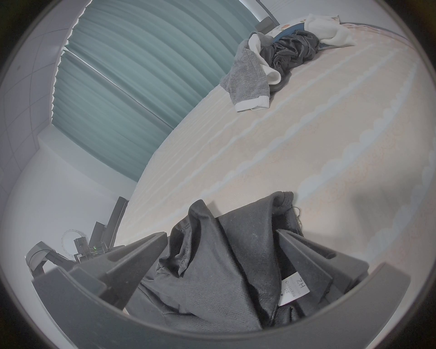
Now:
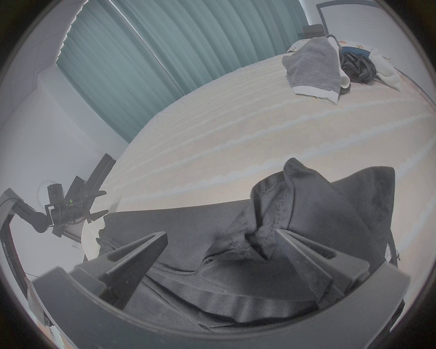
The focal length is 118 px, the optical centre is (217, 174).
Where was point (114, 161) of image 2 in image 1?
[127, 201]
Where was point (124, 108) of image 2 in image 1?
[125, 152]
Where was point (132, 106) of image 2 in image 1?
[132, 149]
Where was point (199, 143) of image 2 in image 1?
[171, 183]
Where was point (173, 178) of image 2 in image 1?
[157, 214]
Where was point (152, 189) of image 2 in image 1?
[147, 224]
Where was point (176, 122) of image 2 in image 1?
[163, 161]
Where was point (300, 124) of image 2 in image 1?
[229, 148]
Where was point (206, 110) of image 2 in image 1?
[180, 147]
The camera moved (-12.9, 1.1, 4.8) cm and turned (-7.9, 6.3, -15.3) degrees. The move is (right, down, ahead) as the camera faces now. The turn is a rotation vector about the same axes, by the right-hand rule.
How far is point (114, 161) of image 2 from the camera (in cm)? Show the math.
Match in image 1: (127, 201)
Lens distortion: too large to triangulate
Estimated depth ≈ 173.0 cm
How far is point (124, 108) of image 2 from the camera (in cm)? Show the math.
Match in image 1: (125, 152)
Lens distortion: too large to triangulate
Estimated depth ≈ 142.6 cm
